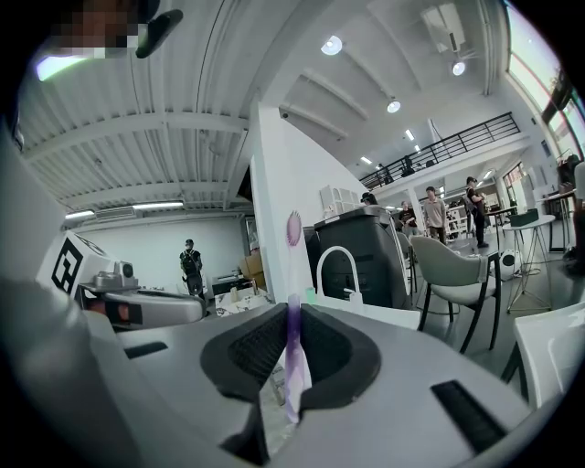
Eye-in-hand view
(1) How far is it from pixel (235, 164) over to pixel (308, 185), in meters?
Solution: 1.299 meters.
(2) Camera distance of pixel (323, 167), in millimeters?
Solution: 2702 millimeters.
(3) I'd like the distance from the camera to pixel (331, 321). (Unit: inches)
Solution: 2.4 inches.
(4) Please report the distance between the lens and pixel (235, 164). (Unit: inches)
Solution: 80.5 inches.
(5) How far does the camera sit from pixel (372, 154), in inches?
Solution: 205.8 inches.
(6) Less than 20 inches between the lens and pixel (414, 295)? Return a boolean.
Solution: False
